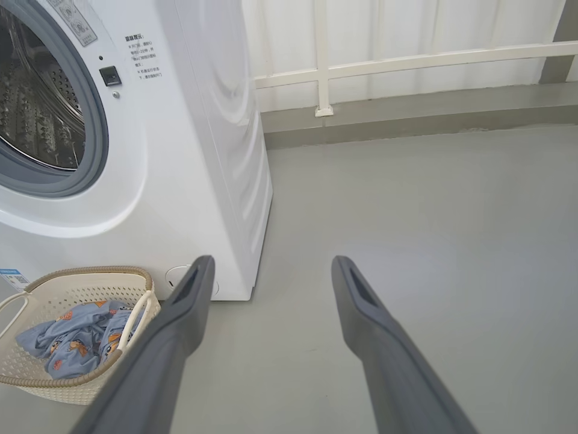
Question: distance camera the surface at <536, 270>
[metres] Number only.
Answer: 0.600

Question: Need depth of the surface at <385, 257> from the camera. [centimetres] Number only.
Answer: 67.5

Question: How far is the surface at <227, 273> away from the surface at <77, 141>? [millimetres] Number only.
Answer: 372

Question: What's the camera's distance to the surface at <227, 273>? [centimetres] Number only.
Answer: 54.4

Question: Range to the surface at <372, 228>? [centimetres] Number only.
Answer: 75.9

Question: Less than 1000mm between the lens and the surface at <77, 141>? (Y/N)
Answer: Y

